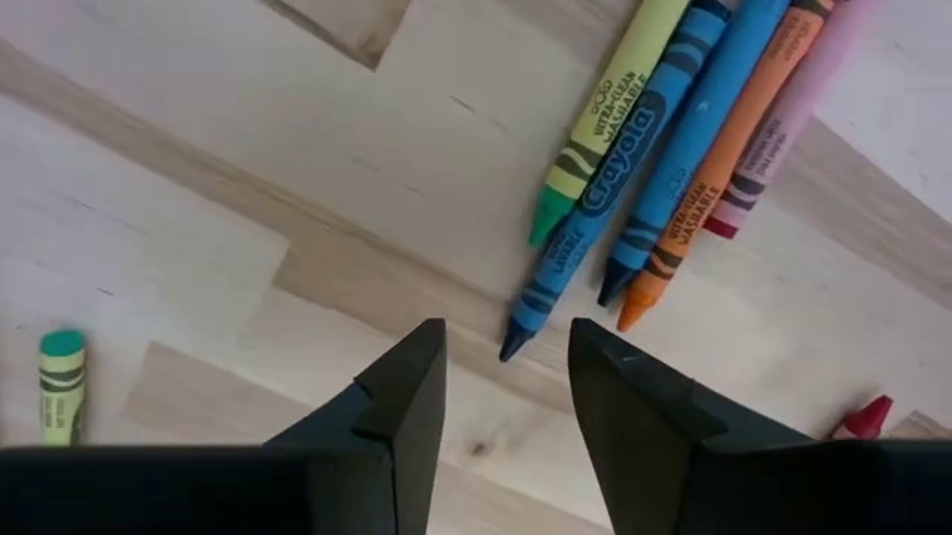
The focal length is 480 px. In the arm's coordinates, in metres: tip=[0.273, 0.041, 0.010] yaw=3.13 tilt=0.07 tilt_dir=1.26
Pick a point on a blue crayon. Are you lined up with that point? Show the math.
Blue crayon: at (702, 27)
Spot straight below the gripper: (516, 317)
Gap right in the image ≈ 0.034 m
Gap up in the image ≈ 0.065 m
Image right, in the arm's axes = (cos(yaw), sin(yaw)) = (cos(3.13), sin(3.13)) = (-1.000, 0.012)
Image up, in the arm's axes = (-sin(yaw), cos(yaw)) = (-0.012, -1.000)
Move = gap right · image right + gap up · image up = 0.034 · (-1.000, 0.012) + 0.065 · (-0.012, -1.000) = (-0.035, -0.065) m
Goal = tip + move = (0.273, 0.041) + (-0.035, -0.065) = (0.238, -0.024) m
Distance to move = √((-0.035)² + (-0.065)²) = 0.074 m
Lined up (within 0.02 m)? 0.074 ≥ 0.02, so no
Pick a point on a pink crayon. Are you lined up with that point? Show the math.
Pink crayon: at (771, 141)
Spot straight below the gripper: (516, 317)
Gap right in the image ≈ 0.054 m
Gap up in the image ≈ 0.044 m
Image right, in the arm's axes = (cos(yaw), sin(yaw)) = (cos(3.13), sin(3.13)) = (-1.000, 0.012)
Image up, in the arm's axes = (-sin(yaw), cos(yaw)) = (-0.012, -1.000)
Move = gap right · image right + gap up · image up = 0.054 · (-1.000, 0.012) + 0.044 · (-0.012, -1.000) = (-0.055, -0.043) m
Goal = tip + move = (0.273, 0.041) + (-0.055, -0.043) = (0.218, -0.002) m
Distance to move = √((-0.055)² + (-0.043)²) = 0.070 m
Lined up (within 0.02 m)? 0.070 ≥ 0.02, so no
